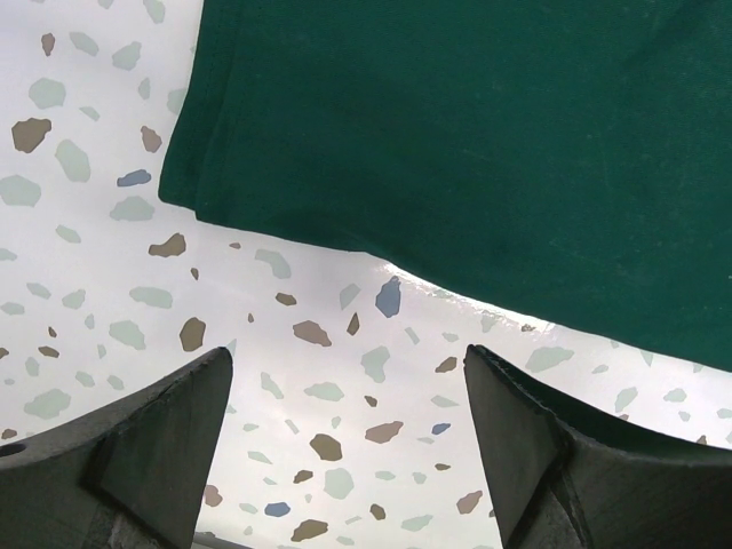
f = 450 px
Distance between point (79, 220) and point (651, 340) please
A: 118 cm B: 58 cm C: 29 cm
C
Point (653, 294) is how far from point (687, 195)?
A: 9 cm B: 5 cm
B
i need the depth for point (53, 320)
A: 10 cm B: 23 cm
B
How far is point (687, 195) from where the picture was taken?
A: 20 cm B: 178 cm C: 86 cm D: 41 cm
A
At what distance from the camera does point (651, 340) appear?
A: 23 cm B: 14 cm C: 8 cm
A
